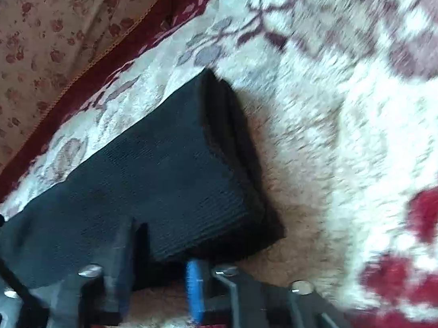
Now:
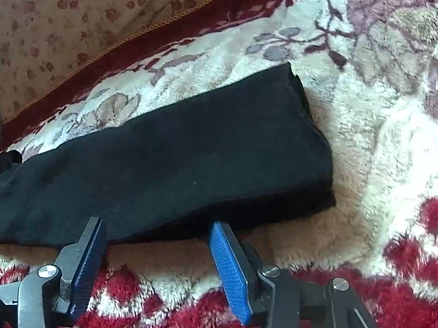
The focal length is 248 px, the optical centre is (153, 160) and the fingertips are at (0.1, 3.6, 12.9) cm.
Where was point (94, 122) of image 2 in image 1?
[53, 175]
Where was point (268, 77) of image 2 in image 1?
[181, 95]
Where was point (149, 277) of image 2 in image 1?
[116, 327]
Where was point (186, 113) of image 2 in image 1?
[114, 154]
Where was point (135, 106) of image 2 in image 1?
[83, 151]
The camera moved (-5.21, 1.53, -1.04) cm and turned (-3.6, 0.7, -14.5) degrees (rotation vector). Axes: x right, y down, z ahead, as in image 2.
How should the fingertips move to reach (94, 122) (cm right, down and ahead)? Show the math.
Same point in image 1: (53, 175)
Lens distortion: too large to triangulate
Estimated depth: about 29.4 cm
Right of the camera: about -7.3 cm
Down from the camera: about -4.7 cm
Offset = (right, down, depth) - fingertips = (-7.3, -4.7, 29.4) - (0.1, 3.6, 12.9) = (-7.4, -8.3, 16.5) cm
Would closing now pinch that exact spot? no
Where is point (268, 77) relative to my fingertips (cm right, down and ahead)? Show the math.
Same point in image 1: (181, 95)
Lens distortion: too large to triangulate
Estimated depth: about 15.2 cm
Right of the camera: about 8.0 cm
Down from the camera: about -5.8 cm
Offset = (right, down, depth) - fingertips = (8.0, -5.8, 15.2) - (0.1, 3.6, 12.9) = (7.9, -9.4, 2.3) cm
Would closing now pinch that exact spot? no
